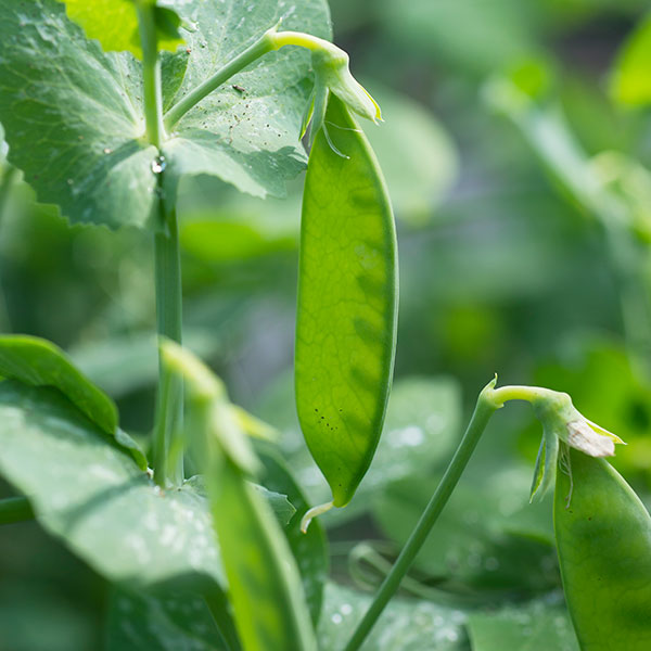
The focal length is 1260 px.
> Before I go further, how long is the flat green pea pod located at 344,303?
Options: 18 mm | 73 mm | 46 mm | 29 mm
73 mm
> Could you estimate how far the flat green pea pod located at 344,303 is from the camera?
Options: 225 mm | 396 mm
225 mm
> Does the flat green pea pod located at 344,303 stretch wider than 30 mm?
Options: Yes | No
No
